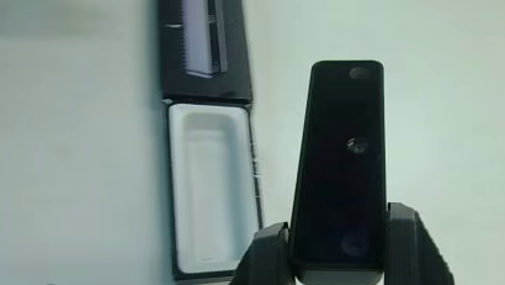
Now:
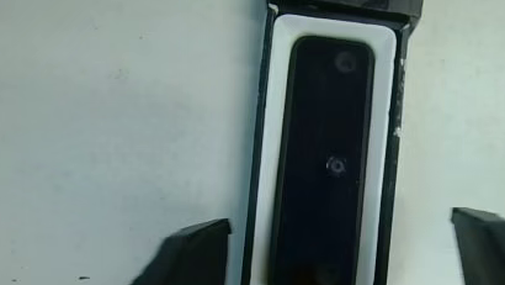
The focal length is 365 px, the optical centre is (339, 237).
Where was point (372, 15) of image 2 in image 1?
[227, 101]
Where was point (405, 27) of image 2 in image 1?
[249, 105]
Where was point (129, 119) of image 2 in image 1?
[71, 178]
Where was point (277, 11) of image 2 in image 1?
[169, 103]
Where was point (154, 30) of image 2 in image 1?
[83, 122]
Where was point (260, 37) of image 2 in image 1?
[159, 119]
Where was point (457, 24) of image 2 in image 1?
[282, 102]
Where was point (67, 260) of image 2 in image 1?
[31, 280]
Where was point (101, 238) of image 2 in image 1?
[58, 260]
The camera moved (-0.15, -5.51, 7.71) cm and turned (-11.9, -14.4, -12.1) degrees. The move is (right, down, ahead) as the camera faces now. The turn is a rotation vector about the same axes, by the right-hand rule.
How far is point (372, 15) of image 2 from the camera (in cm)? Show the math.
In image 1: (227, 101)
Lens distortion: small
Corrected for the turn = (227, 101) rotated by (11.9, 14.4, 12.1) degrees = (356, 0)
Parallax in x = 356 - 372 = -16 px
Pixels from centre = 356 - 339 = 17 px
Depth = (focal length * move right - pixels from centre * move ahead) / parallax = (365 * (-0.15) - 17 * 7.71) / (-16) = (-54.75 - 131.07) / (-16) = -185.82 / (-16) = 11.6 cm
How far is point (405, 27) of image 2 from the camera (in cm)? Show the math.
In image 1: (249, 105)
Lens distortion: small
Corrected for the turn = (249, 105) rotated by (11.9, 14.4, 12.1) degrees = (378, 7)
Parallax in x = 378 - 405 = -27 px
Pixels from centre = 378 - 339 = 39 px
Depth = (focal length * move right - pixels from centre * move ahead) / parallax = (365 * (-0.15) - 39 * 7.71) / (-27) = (-54.75 - 300.69) / (-27) = -355.44 / (-27) = 13.2 cm
